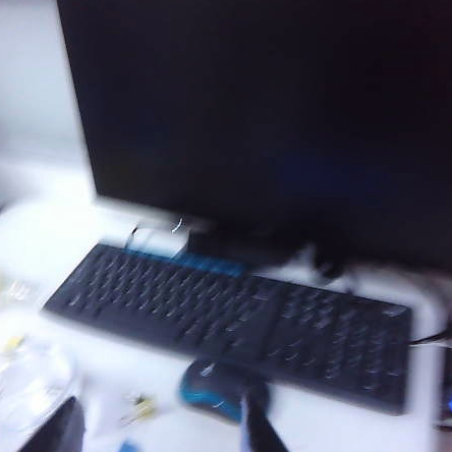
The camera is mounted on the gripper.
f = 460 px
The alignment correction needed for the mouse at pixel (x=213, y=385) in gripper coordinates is 1cm to the right and 30cm down.
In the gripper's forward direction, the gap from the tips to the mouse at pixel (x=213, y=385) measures 24cm.
